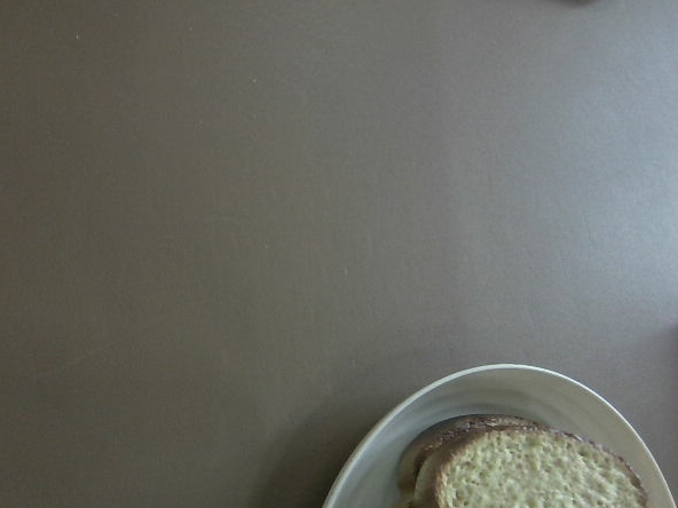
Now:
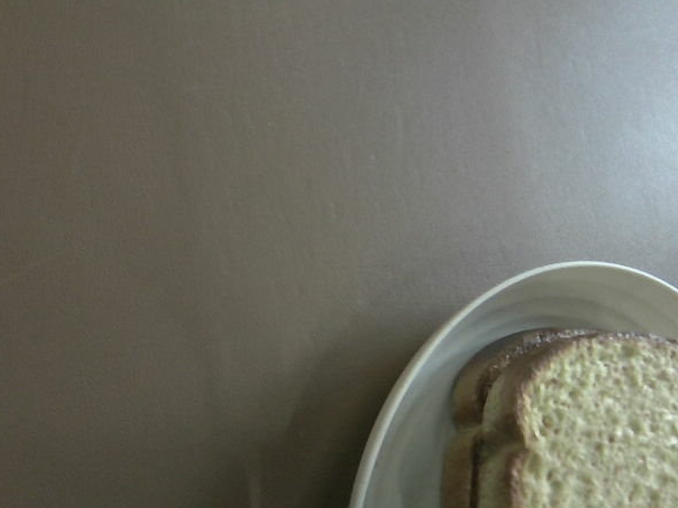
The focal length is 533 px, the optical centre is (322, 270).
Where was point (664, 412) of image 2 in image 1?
[557, 492]
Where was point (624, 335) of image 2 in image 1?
[528, 429]
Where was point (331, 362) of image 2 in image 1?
[303, 435]
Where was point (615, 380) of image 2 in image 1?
[518, 465]
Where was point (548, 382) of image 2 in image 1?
[462, 464]
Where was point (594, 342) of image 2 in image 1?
[503, 434]
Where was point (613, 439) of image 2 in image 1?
out of view
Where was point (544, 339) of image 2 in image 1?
[473, 425]
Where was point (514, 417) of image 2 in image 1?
[433, 490]
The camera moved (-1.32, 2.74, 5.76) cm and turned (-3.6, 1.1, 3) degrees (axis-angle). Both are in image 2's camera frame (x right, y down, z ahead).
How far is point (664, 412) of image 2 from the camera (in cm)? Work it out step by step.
Same point in image 1: (557, 492)
Lens distortion: small
With the camera's turn undone = (557, 492) rotated by (3.6, -1.1, -3) degrees = (550, 440)
Parallax in x = 550 - 664 = -114 px
Pixels from centre = 550 - 322 = 228 px
Depth = (focal length · move right - pixels from centre · move ahead) / parallax = (533 · (-1.32) - 228 · 5.76) / (-114) = (-703.56 - 1313.28) / (-114) = -2016.84 / (-114) = 17.7 cm
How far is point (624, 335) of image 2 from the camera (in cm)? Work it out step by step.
Same point in image 1: (528, 429)
Lens distortion: small
With the camera's turn undone = (528, 429) rotated by (3.6, -1.1, -3) degrees = (520, 382)
Parallax in x = 520 - 624 = -104 px
Pixels from centre = 520 - 322 = 198 px
Depth = (focal length · move right - pixels from centre · move ahead) / parallax = (533 · (-1.32) - 198 · 5.76) / (-104) = (-703.56 - 1140.48) / (-104) = -1844.04 / (-104) = 17.7 cm
